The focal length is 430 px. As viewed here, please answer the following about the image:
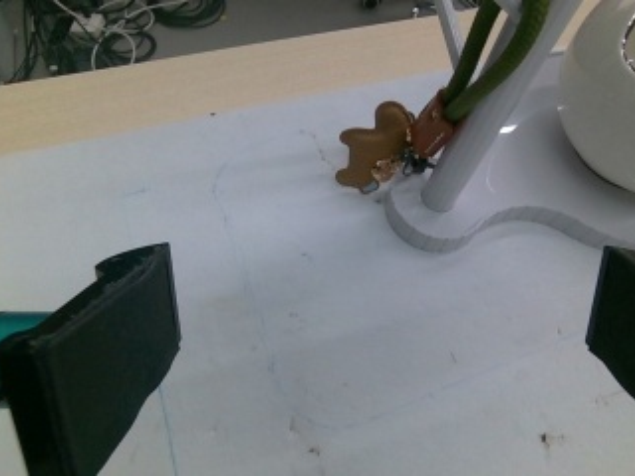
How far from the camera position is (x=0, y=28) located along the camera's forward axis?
1093 mm

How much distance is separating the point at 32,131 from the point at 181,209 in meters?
0.131

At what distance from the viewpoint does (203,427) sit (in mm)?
204

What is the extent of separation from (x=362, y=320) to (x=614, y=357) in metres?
0.151

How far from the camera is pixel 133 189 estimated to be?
0.259 metres

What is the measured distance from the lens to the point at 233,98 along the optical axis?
32.0 centimetres

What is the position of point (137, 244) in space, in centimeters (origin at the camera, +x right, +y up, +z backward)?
(-9.9, -0.4, -24.3)

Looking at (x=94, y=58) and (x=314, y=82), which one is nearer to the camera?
(x=314, y=82)

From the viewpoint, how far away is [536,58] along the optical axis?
0.154m

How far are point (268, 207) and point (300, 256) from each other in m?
0.037

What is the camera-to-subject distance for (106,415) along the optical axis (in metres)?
0.066

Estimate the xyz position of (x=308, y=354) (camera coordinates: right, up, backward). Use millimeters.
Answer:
(-4, -60, -221)

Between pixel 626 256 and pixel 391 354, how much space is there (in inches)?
6.08

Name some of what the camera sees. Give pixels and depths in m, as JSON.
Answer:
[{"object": "stand", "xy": [473, 127], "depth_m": 0.190}]

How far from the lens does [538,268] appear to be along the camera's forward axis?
25.0 centimetres

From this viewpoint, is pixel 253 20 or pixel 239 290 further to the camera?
pixel 253 20

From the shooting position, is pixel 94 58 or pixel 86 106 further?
pixel 94 58

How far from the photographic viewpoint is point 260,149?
27.7 cm
